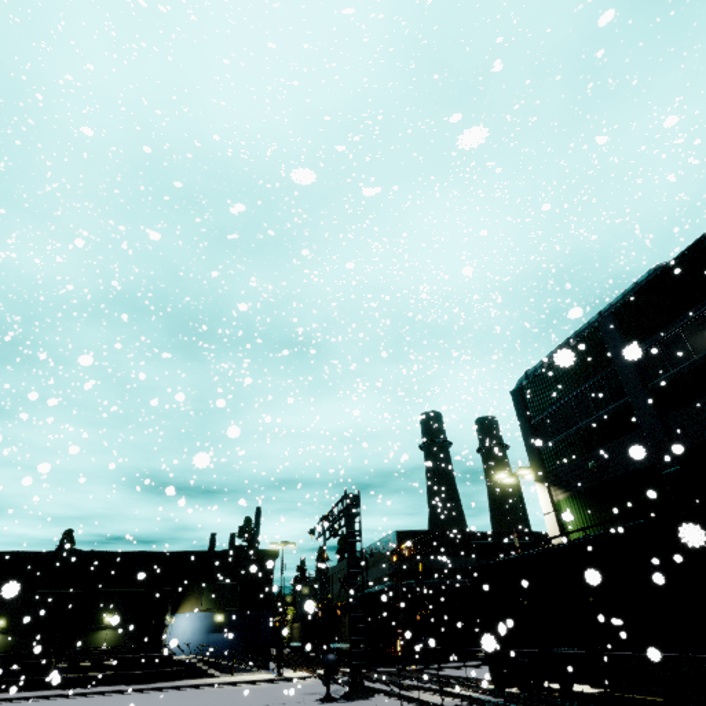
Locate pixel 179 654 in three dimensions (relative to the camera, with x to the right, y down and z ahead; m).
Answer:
(-17.10, 29.48, 45.32)

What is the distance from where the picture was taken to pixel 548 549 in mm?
17194

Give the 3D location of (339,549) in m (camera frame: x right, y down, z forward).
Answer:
(-2.30, 32.26, 75.09)

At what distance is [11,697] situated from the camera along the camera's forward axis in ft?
98.8

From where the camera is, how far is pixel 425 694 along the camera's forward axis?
21940mm

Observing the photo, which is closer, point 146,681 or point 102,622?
point 146,681

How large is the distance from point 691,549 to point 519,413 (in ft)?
47.4

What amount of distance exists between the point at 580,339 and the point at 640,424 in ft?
18.4

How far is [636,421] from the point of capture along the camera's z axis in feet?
65.4

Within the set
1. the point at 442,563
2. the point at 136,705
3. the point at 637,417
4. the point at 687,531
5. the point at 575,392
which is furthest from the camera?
the point at 442,563

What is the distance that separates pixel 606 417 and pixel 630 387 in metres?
1.93

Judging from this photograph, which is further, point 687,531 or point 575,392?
point 575,392

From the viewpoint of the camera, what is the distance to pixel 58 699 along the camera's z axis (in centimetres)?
3032

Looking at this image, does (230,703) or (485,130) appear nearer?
(485,130)

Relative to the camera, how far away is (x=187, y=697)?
1114 inches

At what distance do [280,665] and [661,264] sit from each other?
3742 centimetres

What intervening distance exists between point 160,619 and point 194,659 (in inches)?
226

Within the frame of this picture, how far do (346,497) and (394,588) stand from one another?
21.1 m

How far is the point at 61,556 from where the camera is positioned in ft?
150

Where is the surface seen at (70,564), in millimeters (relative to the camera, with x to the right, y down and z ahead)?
(-28625, 21304, 46061)

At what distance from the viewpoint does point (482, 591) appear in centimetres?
2149

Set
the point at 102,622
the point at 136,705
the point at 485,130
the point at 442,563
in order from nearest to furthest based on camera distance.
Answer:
1. the point at 485,130
2. the point at 136,705
3. the point at 102,622
4. the point at 442,563

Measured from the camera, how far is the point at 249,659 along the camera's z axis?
46614 millimetres
